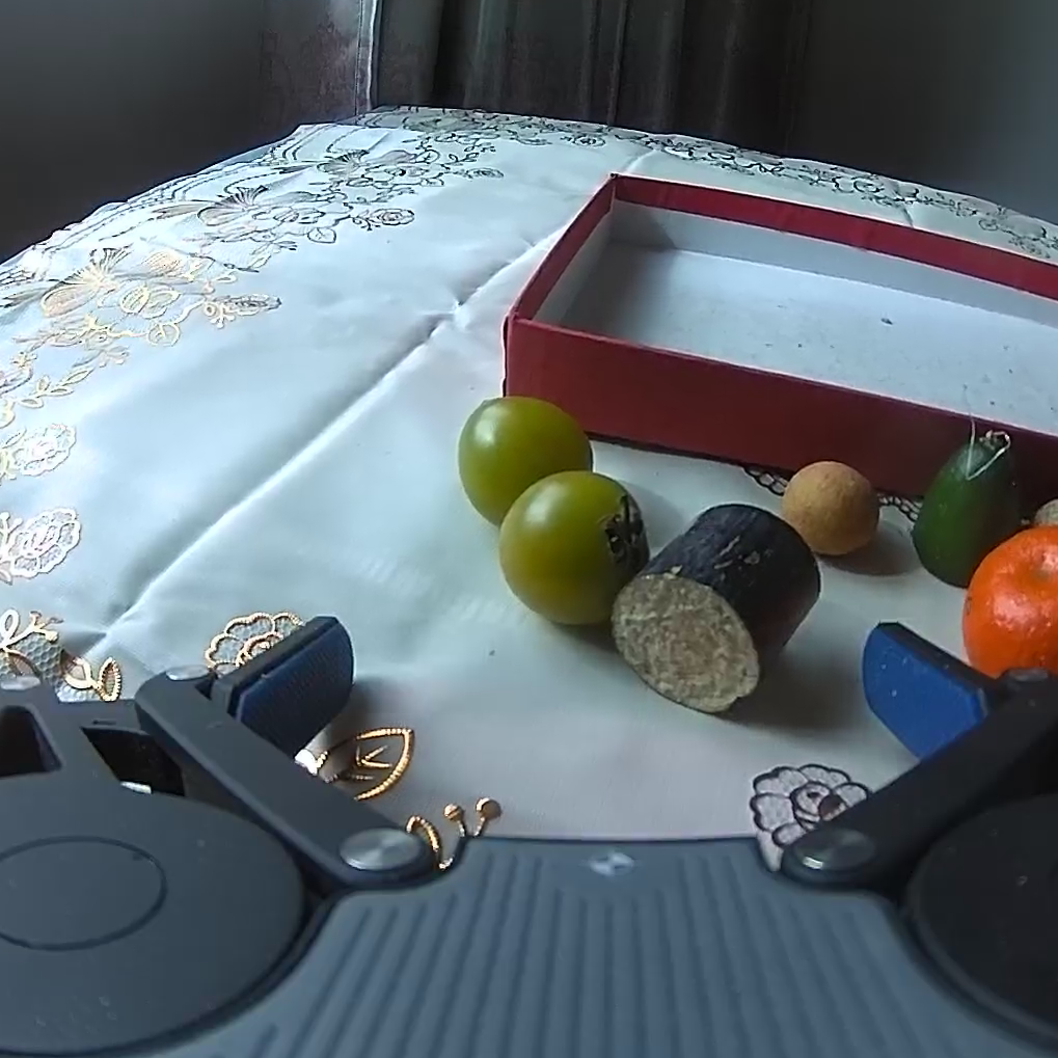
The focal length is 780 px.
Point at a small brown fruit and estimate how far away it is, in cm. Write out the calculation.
Location: (830, 502)
Endpoints: (797, 472), (867, 542)
Size in the image = √((867 - 797)² + (542 - 472)²) = 99 px
Real size ≈ 2.7 cm
Depth = focal length × real size / size in the image = 780 × 2.7 / 99 = 21.3 cm
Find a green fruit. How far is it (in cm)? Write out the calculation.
Location: (570, 544)
Endpoints: (529, 607), (615, 482)
Size in the image = √((615 - 529)² + (607 - 482)²) = 152 px
Real size ≈ 3.3 cm
Depth = focal length × real size / size in the image = 780 × 3.3 / 152 = 16.9 cm
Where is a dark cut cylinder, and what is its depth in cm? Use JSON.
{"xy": [709, 615], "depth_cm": 14.5}
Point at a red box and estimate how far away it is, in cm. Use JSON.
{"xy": [685, 319], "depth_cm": 31.5}
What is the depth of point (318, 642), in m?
0.127
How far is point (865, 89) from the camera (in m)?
1.177
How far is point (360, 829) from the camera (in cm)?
6.5
